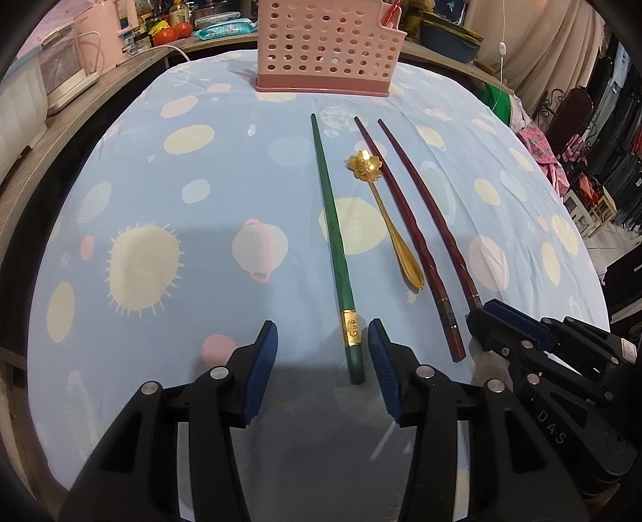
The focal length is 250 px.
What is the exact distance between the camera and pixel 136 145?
187 mm

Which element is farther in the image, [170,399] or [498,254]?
[498,254]

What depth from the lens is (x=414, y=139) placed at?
8.90 inches

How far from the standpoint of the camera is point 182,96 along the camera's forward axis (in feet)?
0.78

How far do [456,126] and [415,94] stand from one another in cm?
9.4

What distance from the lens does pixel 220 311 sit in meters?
0.13

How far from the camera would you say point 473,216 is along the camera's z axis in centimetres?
18.3

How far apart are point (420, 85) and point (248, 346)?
0.48 meters

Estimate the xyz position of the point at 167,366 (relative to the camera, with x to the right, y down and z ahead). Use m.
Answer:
(-0.084, 0.058, 0.107)

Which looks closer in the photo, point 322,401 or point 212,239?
point 322,401

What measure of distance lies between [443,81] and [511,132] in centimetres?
19.3

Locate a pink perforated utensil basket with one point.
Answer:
(325, 44)

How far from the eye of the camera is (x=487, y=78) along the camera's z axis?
0.50 meters

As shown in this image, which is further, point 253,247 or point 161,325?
point 253,247

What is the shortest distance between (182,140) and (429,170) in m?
0.24

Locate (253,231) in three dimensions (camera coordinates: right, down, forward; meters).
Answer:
(-0.043, -0.019, 0.153)

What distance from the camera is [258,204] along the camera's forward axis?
0.535 ft

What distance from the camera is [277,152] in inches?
7.52
